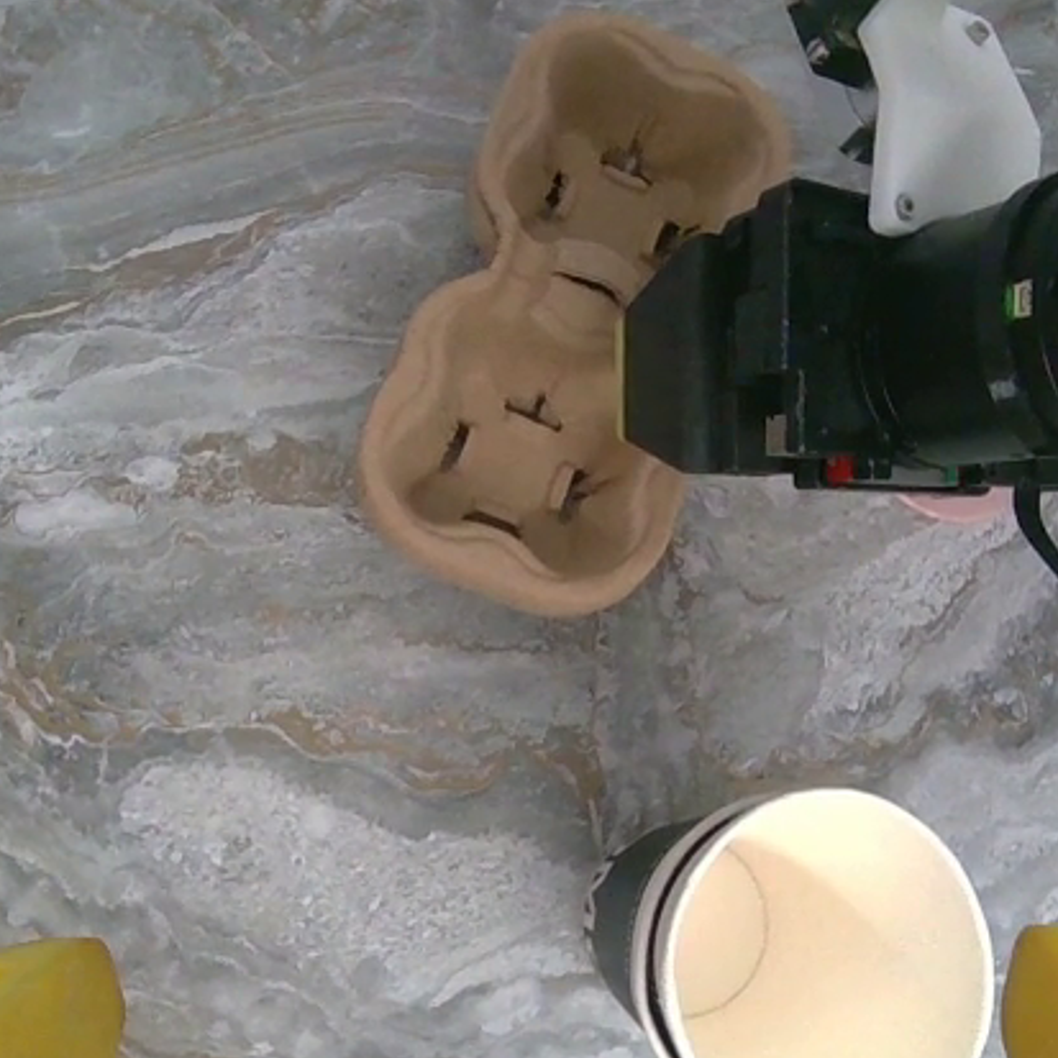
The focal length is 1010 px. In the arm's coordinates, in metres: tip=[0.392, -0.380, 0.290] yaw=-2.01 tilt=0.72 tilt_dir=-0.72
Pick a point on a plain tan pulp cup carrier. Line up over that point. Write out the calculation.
Plain tan pulp cup carrier: at (518, 470)
Where the gripper would land: (372, 893)
Error right in the picture: about 0.044 m
Error up in the picture: about 0.150 m
Picture right, in the arm's axes = (cos(yaw), sin(yaw)) = (cos(-2.01), sin(-2.01)) = (-0.425, -0.905)
Picture up, in the arm's axes = (-sin(yaw), cos(yaw)) = (0.905, -0.425)
Move = error right * picture right + error up * picture up = 0.044 * (-0.425, -0.905) + 0.150 * (0.905, -0.425) = (0.117, -0.104) m
New position = tip + move = (0.392, -0.380) + (0.117, -0.104) = (0.509, -0.484) m
Distance to move = sqrt(0.117^2 + (-0.104)^2) = 0.157 m
Already lined up (within 0.02 m)? 0.157 >= 0.02, so no
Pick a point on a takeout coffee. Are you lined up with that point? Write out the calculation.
Takeout coffee: at (813, 1008)
Where the gripper would land: (372, 893)
Error right in the picture: about 0.130 m
Error up in the picture: about -0.033 m
Picture right, in the arm's axes = (cos(yaw), sin(yaw)) = (cos(-2.01), sin(-2.01)) = (-0.425, -0.905)
Picture up, in the arm's axes = (-sin(yaw), cos(yaw)) = (0.905, -0.425)
Move = error right * picture right + error up * picture up = 0.130 * (-0.425, -0.905) + (-0.033) * (0.905, -0.425) = (-0.085, -0.104) m
New position = tip + move = (0.392, -0.380) + (-0.085, -0.104) = (0.307, -0.484) m
Distance to move = sqrt((-0.085)^2 + (-0.104)^2) = 0.134 m
Lined up (within 0.02 m)? 0.134 >= 0.02, so no
